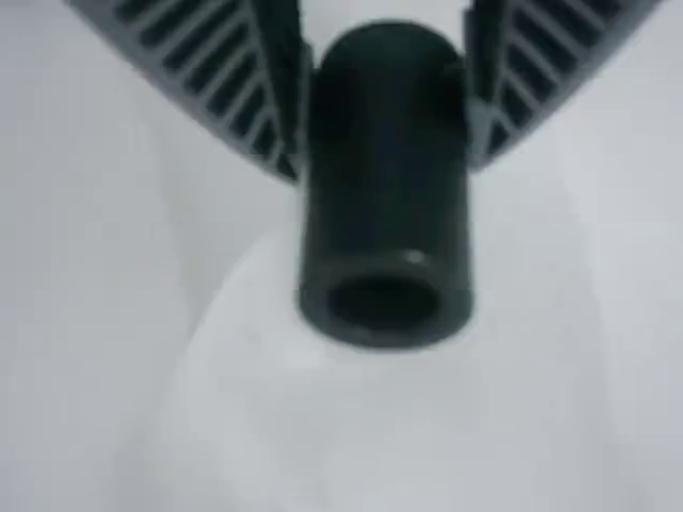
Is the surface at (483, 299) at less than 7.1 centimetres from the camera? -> No
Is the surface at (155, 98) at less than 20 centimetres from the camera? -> Yes
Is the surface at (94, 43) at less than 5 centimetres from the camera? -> No
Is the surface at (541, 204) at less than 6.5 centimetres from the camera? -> No
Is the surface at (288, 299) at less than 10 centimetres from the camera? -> No
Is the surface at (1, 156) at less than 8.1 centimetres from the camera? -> No
